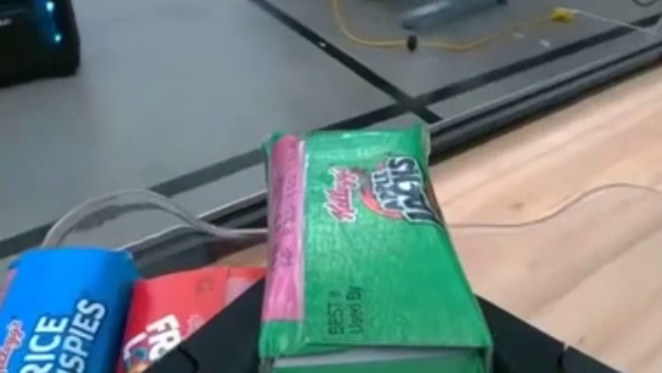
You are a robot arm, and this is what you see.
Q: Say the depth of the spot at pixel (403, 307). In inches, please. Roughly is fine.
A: 3 in
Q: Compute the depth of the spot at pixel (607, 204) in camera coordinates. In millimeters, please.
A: 404 mm
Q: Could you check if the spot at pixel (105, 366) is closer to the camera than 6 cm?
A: no
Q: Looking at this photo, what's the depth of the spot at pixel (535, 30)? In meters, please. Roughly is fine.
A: 2.80 m
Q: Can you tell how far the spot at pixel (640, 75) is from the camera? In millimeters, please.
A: 565 mm
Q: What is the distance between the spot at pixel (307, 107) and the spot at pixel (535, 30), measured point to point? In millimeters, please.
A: 1362 mm
